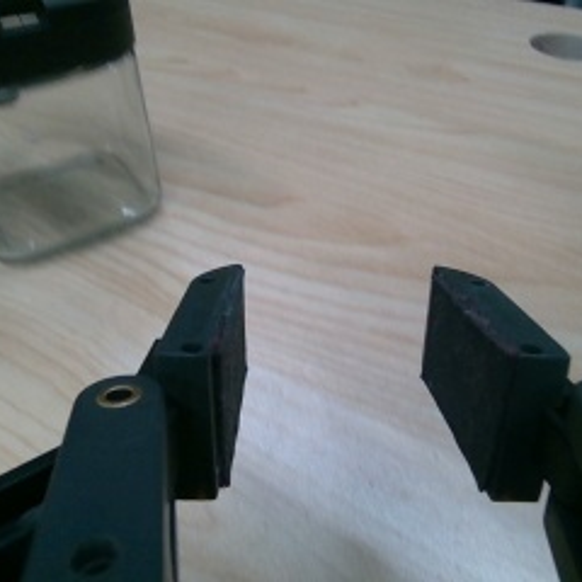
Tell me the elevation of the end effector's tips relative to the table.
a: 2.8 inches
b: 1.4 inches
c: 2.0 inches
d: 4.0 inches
c
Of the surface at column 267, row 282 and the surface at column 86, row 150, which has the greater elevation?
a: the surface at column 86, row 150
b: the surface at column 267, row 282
a
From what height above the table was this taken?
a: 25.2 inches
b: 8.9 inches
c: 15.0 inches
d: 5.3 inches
d
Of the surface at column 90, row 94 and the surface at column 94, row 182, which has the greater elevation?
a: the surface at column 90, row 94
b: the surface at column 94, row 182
a
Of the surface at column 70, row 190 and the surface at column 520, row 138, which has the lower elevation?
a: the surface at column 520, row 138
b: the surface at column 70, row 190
a
